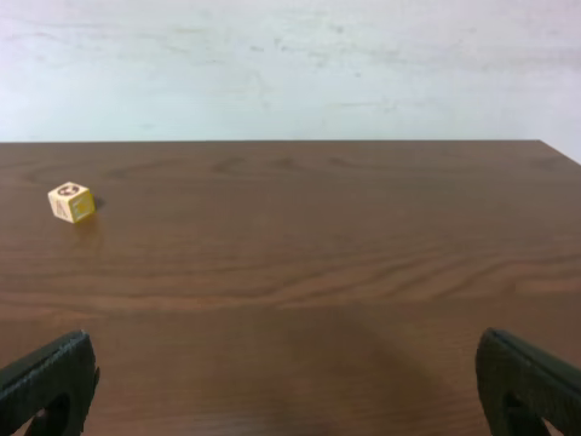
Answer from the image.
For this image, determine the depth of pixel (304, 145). approximately 61.0 cm
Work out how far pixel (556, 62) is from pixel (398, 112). approximately 26.1 cm
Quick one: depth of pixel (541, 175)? approximately 57.6 cm
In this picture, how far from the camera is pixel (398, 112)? approximately 64.6 cm
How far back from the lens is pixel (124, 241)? approximately 39.2 cm
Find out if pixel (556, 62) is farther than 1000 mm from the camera nope
